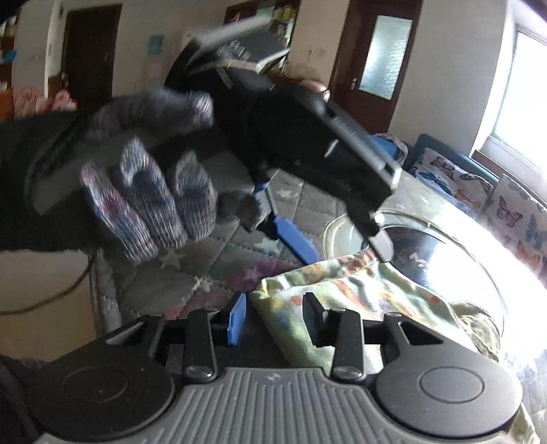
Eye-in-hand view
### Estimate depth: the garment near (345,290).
Close to 192 millimeters.

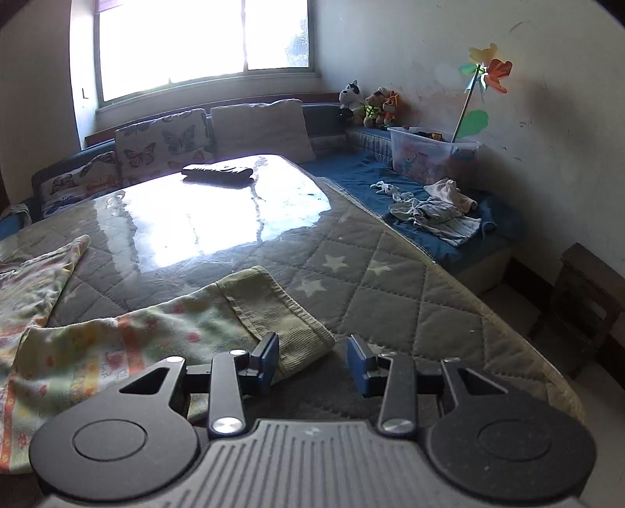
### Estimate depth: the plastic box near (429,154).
Close to 1173 millimeters.

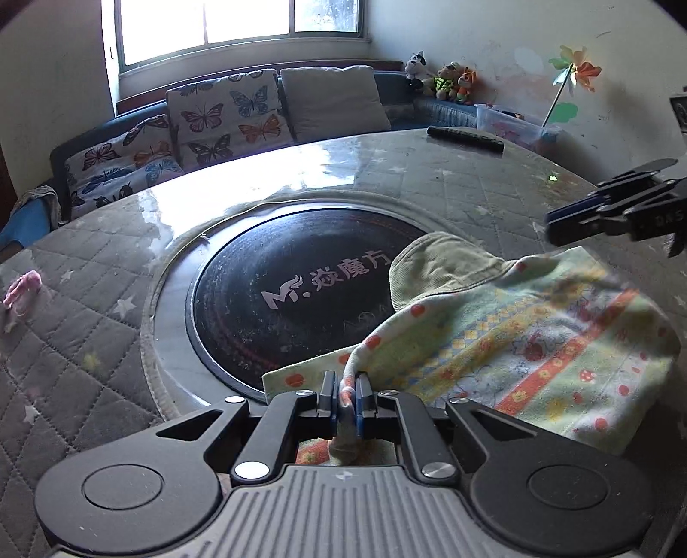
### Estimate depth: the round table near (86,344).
Close to 195 millimeters.

